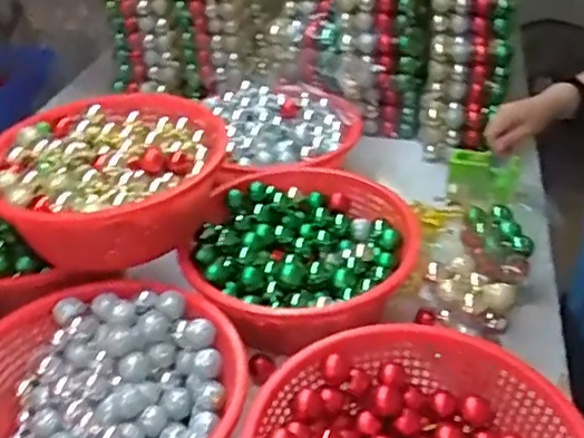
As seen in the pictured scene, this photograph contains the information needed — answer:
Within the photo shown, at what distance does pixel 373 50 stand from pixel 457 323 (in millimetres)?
679

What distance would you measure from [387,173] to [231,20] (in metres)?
0.473

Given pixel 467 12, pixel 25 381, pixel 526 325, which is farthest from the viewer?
pixel 467 12

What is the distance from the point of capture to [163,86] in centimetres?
161.3

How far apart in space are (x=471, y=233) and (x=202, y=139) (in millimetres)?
467

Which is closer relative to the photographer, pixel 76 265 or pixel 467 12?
pixel 76 265

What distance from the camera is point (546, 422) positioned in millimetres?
770

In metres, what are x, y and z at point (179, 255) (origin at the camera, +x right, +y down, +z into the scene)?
(-0.166, 0.055, 0.990)

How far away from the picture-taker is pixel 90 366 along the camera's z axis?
88.3 cm

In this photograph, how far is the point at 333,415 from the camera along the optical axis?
82.2 centimetres

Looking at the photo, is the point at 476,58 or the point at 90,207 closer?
the point at 90,207

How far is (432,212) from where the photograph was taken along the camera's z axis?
1243 mm

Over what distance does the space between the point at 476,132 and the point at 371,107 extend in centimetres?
23.2

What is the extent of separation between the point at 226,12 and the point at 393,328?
34.54 inches

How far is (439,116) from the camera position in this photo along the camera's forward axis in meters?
1.314

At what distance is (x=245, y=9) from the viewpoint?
1.508 m

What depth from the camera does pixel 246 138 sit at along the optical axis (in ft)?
4.189

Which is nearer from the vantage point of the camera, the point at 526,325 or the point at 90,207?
the point at 90,207

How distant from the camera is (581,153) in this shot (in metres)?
1.214

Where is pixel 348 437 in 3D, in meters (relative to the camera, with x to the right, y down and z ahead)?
(0.065, 0.255, 0.784)

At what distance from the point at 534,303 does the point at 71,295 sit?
69.1 cm

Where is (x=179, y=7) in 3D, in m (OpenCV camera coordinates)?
(-0.251, -0.474, 1.494)

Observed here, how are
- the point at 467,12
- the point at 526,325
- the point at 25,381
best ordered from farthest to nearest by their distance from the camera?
the point at 467,12
the point at 526,325
the point at 25,381
